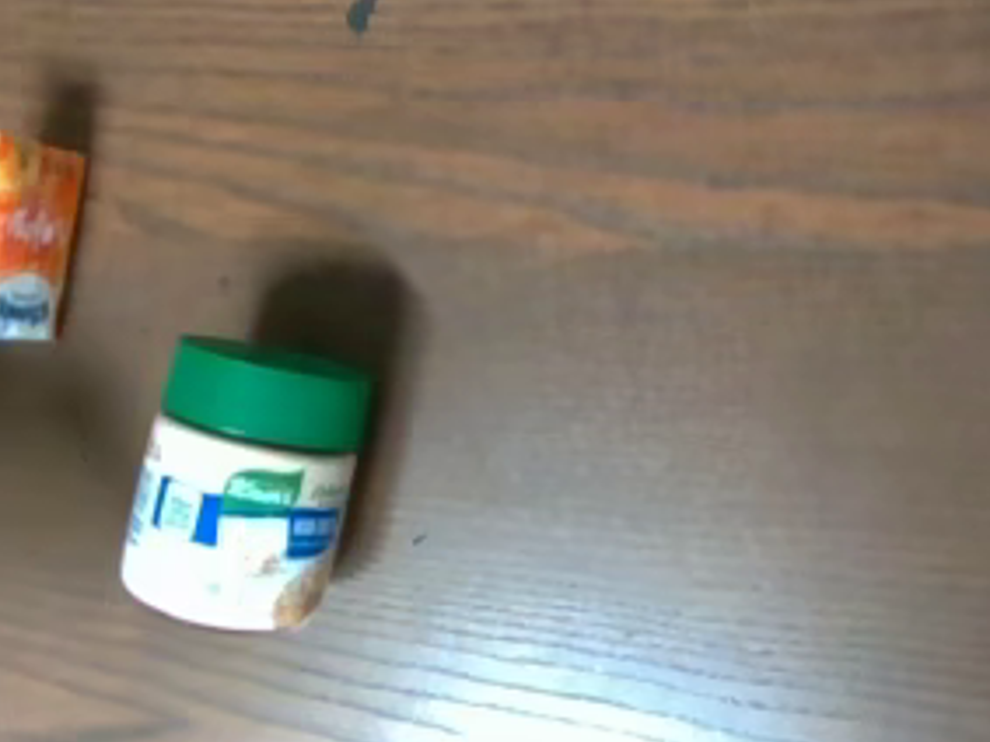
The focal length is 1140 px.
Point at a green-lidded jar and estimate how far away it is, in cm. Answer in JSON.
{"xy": [264, 407], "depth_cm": 34.9}
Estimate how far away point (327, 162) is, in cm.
41.7
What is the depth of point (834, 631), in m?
0.357
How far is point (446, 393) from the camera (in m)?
0.398
